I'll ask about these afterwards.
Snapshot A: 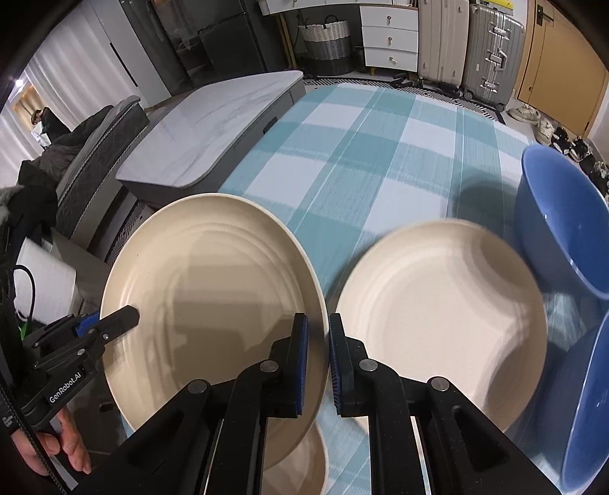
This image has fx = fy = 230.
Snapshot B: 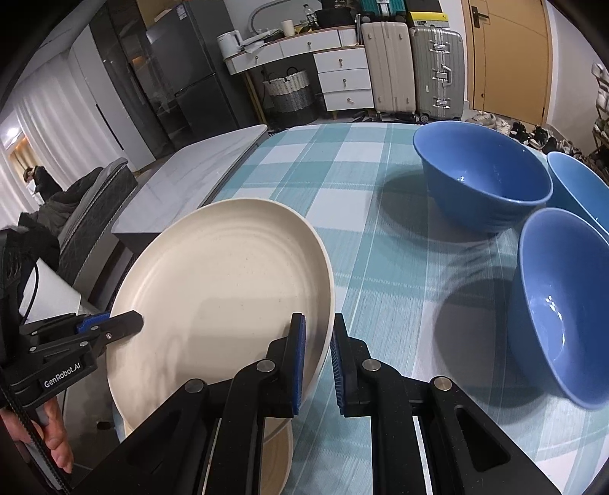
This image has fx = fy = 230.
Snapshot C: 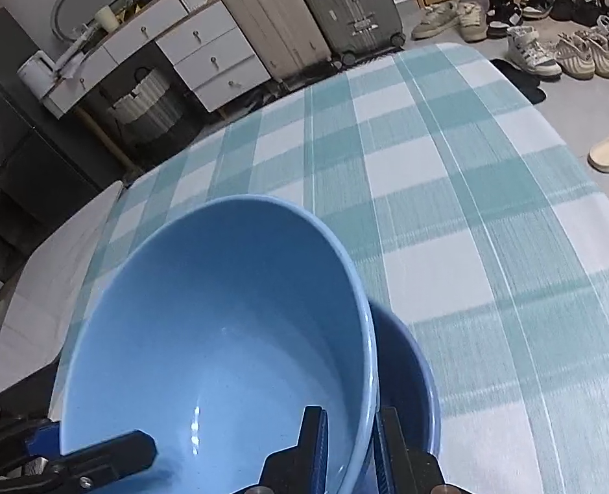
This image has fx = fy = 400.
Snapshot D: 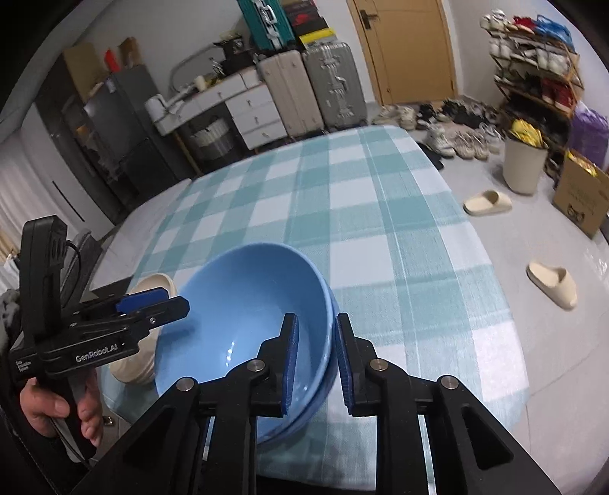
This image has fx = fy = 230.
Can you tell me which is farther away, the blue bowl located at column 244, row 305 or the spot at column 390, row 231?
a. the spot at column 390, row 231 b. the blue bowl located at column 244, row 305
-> a.
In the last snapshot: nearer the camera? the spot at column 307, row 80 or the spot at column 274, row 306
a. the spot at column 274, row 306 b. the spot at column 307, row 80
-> a.
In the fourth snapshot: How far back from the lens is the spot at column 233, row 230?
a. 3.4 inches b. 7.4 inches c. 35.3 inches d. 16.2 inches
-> d.
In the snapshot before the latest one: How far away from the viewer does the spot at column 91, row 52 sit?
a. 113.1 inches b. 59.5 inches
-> b.
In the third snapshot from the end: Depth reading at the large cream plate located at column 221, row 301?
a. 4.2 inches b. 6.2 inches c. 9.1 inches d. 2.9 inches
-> b.
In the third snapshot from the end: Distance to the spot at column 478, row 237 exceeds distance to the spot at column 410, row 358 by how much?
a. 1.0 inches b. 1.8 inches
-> b.
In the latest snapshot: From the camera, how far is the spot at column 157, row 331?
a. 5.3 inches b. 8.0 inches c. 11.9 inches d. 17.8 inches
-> c.
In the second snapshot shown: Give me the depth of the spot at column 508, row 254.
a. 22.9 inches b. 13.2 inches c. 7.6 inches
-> c.
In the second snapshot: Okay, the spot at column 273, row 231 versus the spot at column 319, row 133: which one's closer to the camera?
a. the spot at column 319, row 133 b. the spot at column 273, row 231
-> b.
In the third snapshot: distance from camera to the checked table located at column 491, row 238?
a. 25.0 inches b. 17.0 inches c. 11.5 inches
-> c.
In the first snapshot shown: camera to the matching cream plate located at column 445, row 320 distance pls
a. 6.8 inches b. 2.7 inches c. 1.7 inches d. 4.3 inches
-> a.
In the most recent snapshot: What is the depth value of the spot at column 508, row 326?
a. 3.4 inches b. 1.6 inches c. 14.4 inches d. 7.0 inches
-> d.
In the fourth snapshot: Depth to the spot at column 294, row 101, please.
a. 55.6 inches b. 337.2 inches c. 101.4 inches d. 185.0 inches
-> a.
